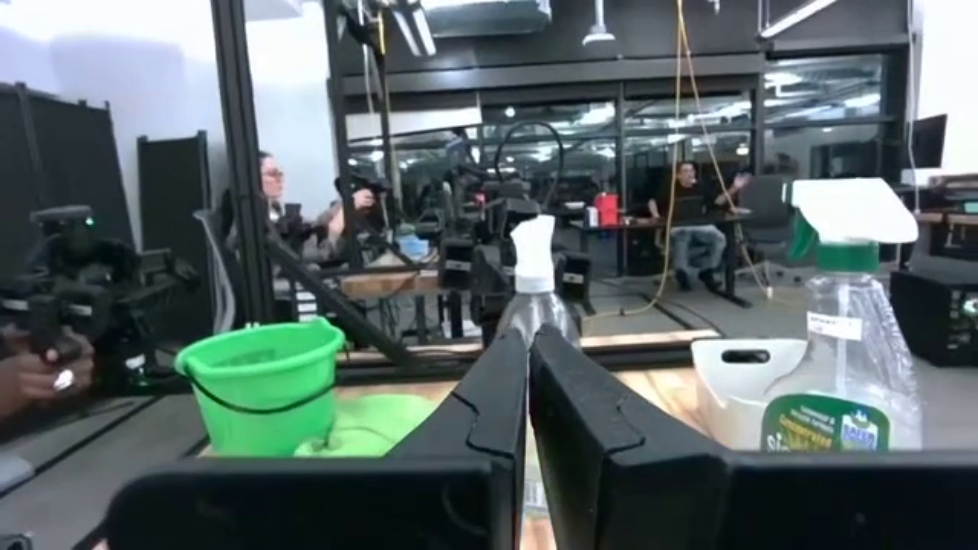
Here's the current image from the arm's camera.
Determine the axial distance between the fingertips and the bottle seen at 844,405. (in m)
0.155 meters

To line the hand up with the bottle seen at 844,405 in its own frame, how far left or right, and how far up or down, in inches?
Right: 8.1 inches / down: 4.9 inches

